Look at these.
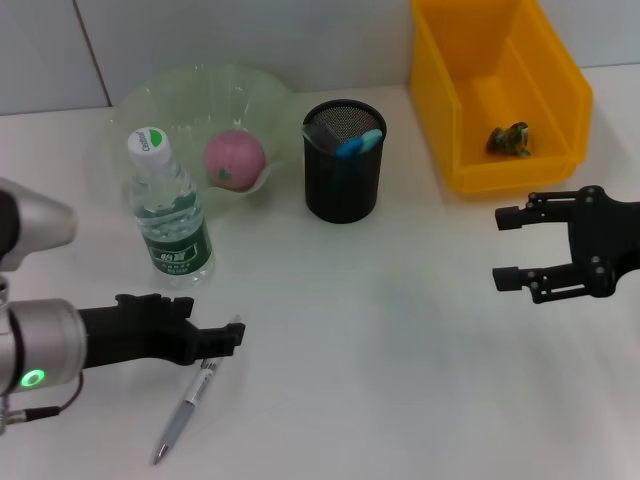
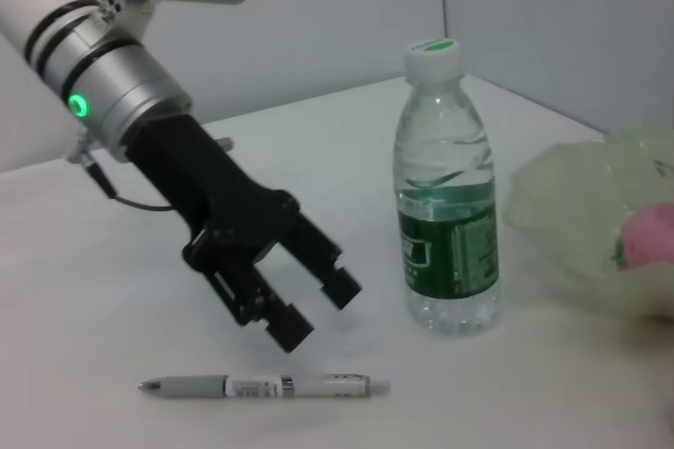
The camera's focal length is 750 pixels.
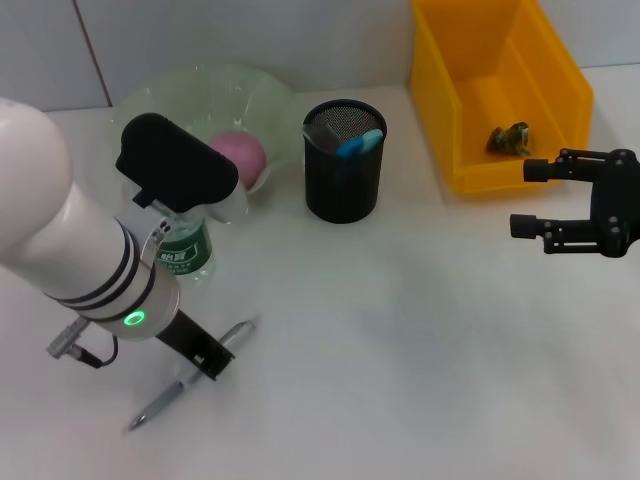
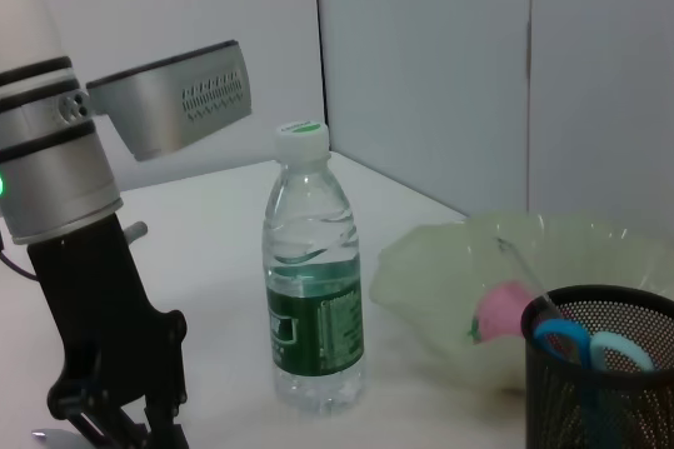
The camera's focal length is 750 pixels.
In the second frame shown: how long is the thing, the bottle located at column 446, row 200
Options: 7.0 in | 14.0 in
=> 7.0 in
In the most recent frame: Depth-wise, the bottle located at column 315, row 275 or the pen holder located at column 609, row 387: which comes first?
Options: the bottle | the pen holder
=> the pen holder
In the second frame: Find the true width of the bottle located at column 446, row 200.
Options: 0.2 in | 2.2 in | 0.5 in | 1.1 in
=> 2.2 in
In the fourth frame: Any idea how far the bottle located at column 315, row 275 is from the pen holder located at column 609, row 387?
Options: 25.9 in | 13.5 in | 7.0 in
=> 7.0 in
